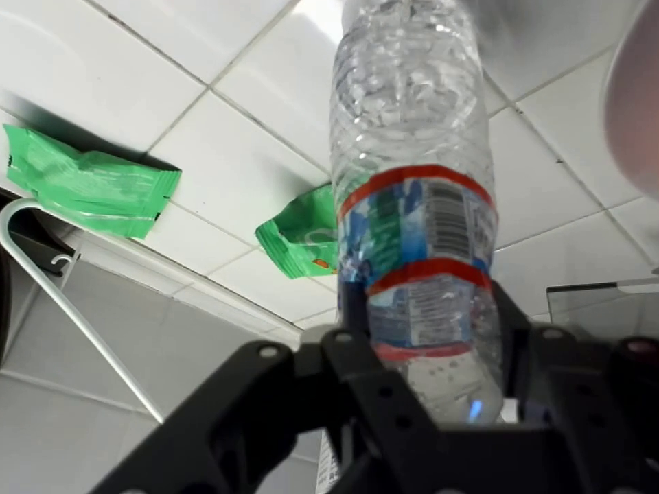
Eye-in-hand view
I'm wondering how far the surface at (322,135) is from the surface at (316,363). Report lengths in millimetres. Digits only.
192
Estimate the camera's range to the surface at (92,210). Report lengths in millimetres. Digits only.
343
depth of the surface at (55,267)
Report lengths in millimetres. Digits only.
392
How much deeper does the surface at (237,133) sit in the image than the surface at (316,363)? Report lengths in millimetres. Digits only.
176
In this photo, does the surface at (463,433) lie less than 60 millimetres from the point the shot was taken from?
No.
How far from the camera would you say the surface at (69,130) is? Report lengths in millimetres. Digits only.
316
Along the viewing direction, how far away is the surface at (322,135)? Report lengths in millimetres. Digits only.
292
